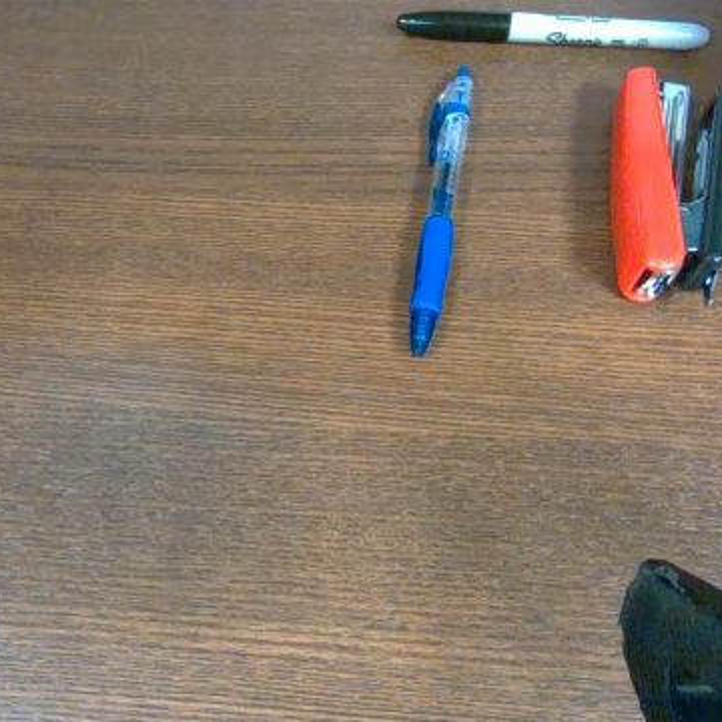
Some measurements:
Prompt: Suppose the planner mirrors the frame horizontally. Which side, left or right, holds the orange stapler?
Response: Left.

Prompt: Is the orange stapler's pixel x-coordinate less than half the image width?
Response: No.

